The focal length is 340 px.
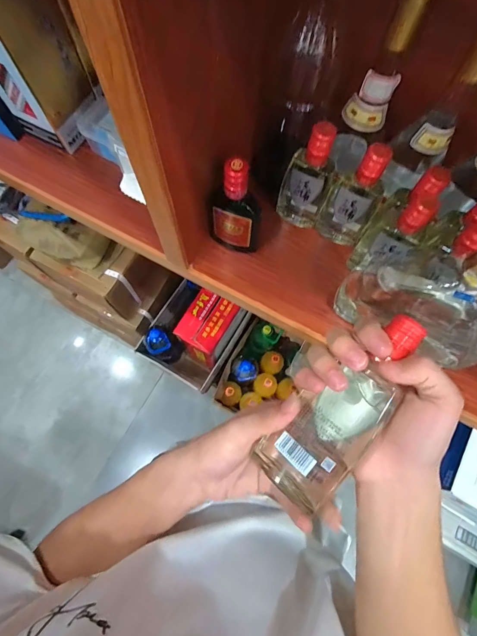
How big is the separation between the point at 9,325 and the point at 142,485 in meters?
1.761

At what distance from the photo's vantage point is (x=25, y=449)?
1.499 metres

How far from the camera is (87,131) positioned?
1.718 ft

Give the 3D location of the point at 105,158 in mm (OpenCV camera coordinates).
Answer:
(-227, -275, 575)

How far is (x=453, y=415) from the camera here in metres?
0.228

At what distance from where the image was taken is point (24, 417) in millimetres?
1542

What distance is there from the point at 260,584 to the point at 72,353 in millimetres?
1591

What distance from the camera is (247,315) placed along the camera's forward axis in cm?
122.2

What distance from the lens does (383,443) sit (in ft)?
0.821

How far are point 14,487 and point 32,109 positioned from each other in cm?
159.1

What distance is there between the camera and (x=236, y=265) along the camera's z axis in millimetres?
573

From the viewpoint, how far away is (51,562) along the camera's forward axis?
0.329 meters

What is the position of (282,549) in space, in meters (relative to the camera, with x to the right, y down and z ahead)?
(0.047, 0.245, 0.361)

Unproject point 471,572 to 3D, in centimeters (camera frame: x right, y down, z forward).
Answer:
(94.9, 103.7, 138.4)

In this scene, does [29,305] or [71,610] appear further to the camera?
[29,305]

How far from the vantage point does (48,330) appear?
5.542 ft

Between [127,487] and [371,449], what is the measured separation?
0.789 feet

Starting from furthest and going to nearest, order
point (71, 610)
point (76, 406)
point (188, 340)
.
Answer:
point (76, 406), point (188, 340), point (71, 610)

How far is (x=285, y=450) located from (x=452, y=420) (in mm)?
117

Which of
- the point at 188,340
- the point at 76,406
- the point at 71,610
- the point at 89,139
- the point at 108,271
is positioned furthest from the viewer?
the point at 76,406

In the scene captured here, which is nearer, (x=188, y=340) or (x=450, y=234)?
(x=450, y=234)

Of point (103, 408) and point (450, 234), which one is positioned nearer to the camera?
point (450, 234)

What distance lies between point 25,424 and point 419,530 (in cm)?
168.5
